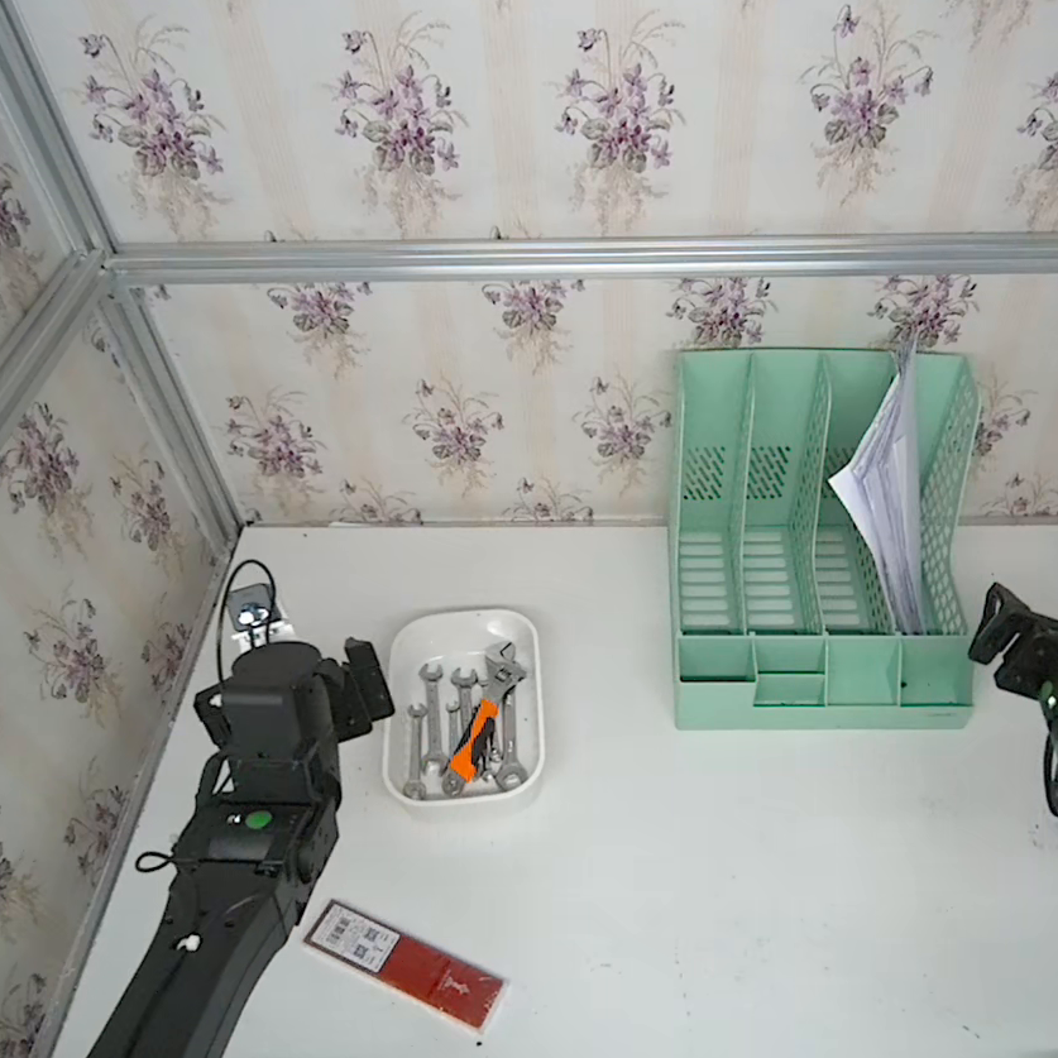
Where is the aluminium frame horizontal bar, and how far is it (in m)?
(274, 249), 0.974 m
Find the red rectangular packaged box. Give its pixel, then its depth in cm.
(464, 991), 83.2 cm
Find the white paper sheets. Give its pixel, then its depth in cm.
(877, 477), 90.9 cm
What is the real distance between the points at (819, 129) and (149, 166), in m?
0.656
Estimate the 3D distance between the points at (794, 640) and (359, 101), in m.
0.683
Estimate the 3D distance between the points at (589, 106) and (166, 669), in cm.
80.2
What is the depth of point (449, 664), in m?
1.072
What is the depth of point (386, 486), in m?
1.232
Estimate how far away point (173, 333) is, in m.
1.040
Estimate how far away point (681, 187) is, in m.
0.945
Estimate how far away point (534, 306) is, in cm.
104.0
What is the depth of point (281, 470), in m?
1.198
